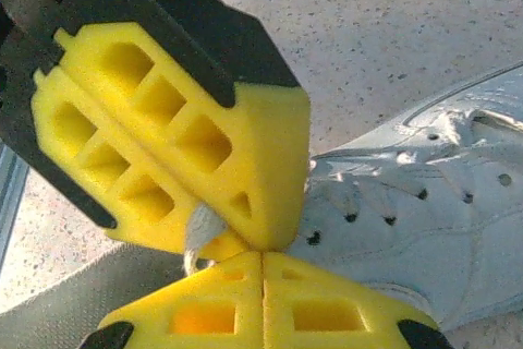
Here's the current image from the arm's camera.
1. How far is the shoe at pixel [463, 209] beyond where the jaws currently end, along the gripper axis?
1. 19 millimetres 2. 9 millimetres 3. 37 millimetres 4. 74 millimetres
3.
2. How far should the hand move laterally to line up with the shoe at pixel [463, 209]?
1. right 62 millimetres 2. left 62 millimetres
1.
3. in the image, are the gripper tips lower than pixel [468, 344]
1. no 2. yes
1.
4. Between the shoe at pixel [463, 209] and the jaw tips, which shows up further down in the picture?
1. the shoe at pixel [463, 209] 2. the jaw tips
2.
